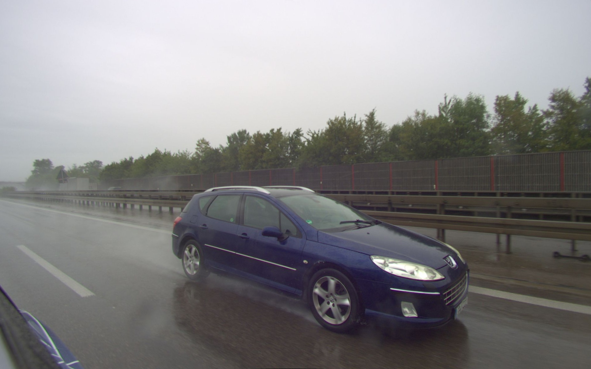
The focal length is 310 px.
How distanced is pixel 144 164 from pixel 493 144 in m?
62.5

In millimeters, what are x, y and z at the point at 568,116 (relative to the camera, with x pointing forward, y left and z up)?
(21229, -19232, 4506)

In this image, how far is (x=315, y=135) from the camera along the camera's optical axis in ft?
114

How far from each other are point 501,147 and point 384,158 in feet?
30.6

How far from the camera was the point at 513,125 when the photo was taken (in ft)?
81.2

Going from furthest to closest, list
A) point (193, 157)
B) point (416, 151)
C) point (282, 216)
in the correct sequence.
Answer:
point (193, 157)
point (416, 151)
point (282, 216)

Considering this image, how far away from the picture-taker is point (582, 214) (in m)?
6.33

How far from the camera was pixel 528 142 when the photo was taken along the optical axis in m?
24.1

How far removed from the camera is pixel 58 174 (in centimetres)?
3198

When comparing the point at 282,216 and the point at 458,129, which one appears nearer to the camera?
the point at 282,216

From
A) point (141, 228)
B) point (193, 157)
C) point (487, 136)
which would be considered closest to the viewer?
point (141, 228)

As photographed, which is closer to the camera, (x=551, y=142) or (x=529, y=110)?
(x=551, y=142)

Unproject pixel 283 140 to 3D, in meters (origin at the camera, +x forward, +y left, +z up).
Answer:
(41.62, 0.97, 5.61)

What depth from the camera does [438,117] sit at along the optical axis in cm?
3161

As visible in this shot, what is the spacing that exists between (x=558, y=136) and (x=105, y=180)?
88.6 metres

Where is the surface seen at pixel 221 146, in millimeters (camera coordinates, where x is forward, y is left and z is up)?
(55163, 12516, 6516)

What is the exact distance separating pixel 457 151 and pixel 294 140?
17995 mm

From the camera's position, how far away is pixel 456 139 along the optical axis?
25968 mm

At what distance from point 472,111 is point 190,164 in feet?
150

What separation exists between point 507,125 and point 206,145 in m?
45.3

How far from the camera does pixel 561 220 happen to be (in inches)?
264

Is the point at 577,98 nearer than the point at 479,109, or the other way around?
the point at 577,98

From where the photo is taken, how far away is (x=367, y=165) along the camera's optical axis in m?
30.1
